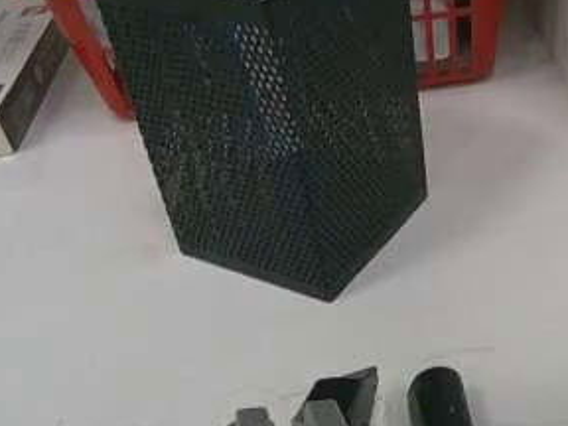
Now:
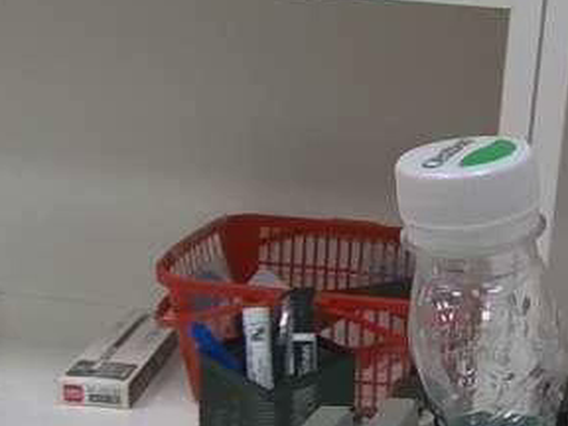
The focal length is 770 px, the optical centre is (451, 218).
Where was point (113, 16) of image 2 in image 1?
out of view
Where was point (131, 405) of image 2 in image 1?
[14, 146]
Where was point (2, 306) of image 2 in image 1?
out of view
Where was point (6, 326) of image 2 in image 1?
out of view
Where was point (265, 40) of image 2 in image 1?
out of view
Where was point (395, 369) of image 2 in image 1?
out of view
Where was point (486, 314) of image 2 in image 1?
out of view
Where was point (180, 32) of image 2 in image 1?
out of view
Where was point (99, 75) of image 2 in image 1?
out of view
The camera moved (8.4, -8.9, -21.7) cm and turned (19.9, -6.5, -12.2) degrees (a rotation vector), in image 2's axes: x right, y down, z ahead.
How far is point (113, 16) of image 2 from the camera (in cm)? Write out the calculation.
Match in image 1: out of view, so can't triangulate
Depth ≈ 67.4 cm
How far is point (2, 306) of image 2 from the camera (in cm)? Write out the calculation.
Match in image 1: out of view, so can't triangulate
Depth ≈ 73.4 cm
